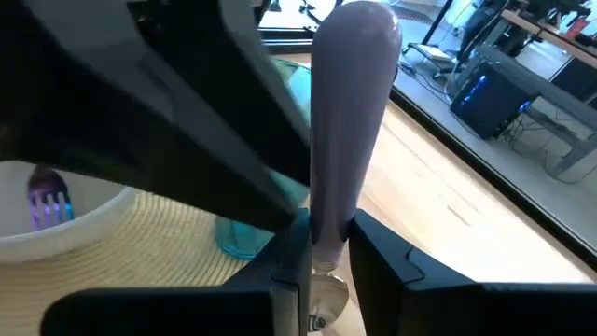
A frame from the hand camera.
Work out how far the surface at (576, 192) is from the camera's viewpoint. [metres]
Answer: 2.647
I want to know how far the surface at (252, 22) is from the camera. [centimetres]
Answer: 9.7
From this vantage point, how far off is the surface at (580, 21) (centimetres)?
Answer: 227.2
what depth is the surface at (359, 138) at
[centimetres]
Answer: 6.1
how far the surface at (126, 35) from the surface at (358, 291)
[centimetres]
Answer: 8.8
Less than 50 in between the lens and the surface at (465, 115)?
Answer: no
